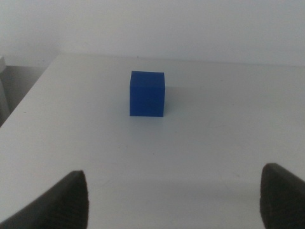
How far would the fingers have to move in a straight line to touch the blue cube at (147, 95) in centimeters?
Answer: About 30.1cm
